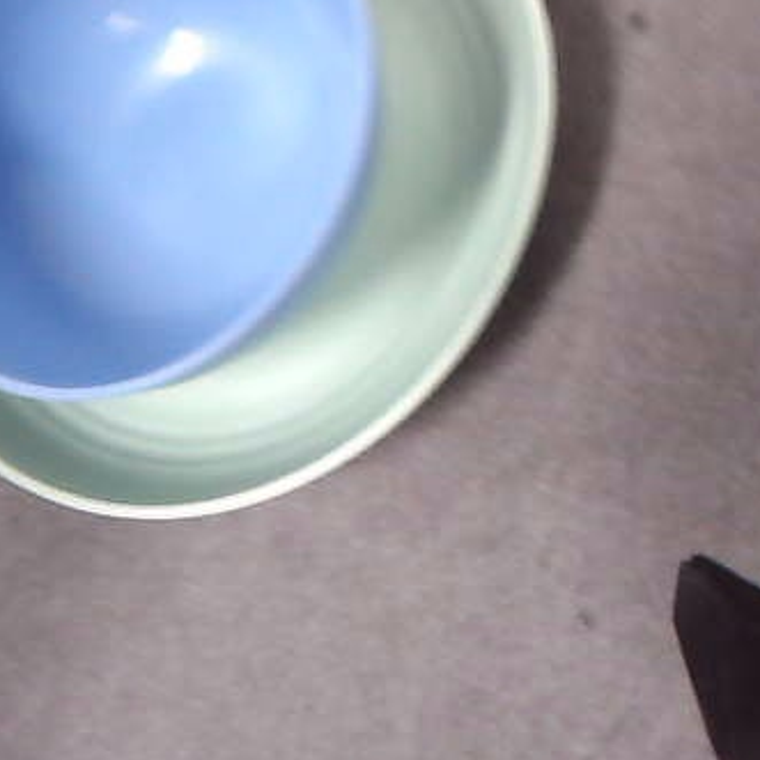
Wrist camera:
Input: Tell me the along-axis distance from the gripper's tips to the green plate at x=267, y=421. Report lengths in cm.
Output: approx. 14.5 cm
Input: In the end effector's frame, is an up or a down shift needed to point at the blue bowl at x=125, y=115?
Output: up
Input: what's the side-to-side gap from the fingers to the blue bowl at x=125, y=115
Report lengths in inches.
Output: left by 2.0 in
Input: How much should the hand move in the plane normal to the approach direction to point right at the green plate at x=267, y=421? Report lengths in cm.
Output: left by 0.8 cm / down by 4.7 cm
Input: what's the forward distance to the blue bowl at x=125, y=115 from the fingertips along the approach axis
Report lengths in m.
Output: approx. 0.207 m
